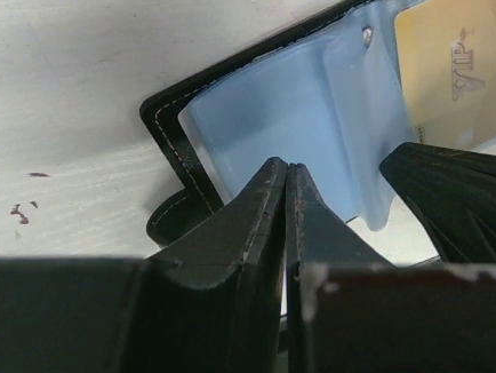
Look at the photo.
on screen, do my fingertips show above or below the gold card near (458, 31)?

Below

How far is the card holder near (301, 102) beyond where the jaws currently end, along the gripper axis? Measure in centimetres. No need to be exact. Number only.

3

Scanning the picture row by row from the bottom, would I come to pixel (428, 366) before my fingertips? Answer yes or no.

Yes

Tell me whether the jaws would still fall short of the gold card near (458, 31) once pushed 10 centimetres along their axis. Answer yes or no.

No

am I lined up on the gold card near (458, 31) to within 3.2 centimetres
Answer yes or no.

No

